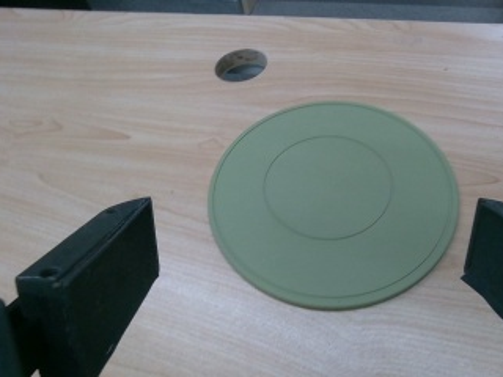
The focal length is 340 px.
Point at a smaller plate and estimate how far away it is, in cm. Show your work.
Pixel: (334, 198)
Edges: (209, 205), (458, 205)
Apparent size = 458 - 209 = 249 px
True size: about 15.6 cm
Distance = focal length * true size / apparent size = 340 * 15.6 / 249 = 21.3 cm
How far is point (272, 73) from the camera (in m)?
0.31
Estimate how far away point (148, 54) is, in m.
0.35
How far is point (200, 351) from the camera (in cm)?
18.1
